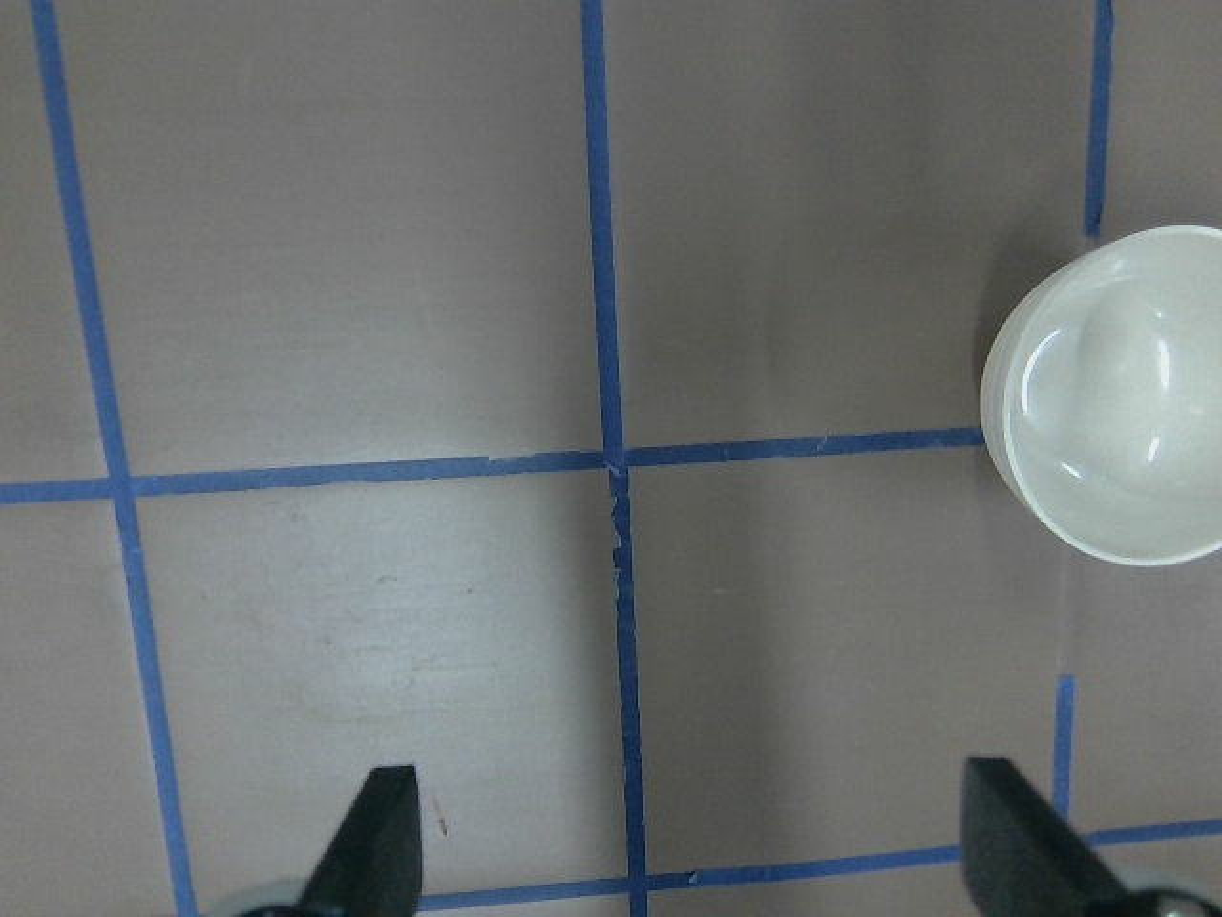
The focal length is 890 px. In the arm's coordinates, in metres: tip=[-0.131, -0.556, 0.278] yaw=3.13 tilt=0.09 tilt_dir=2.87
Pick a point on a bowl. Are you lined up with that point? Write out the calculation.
Bowl: at (1100, 390)
Going straight down, the gripper lands at: (597, 500)
Gap right in the image ≈ 0.259 m
Gap up in the image ≈ 0.048 m
Image right, in the arm's axes = (cos(yaw), sin(yaw)) = (cos(3.13), sin(3.13)) = (-1.000, 0.012)
Image up, in the arm's axes = (-sin(yaw), cos(yaw)) = (-0.012, -1.000)
Move = gap right × image right + gap up × image up = 0.259 × (-1.000, 0.012) + 0.048 × (-0.012, -1.000) = (-0.260, -0.045) m
Goal = tip + move = (-0.131, -0.556) + (-0.260, -0.045) = (-0.391, -0.601) m
Length of the move = √((-0.260)² + (-0.045)²) = 0.264 m
Lined up (within 0.02 m)? 0.264 ≥ 0.02, so no
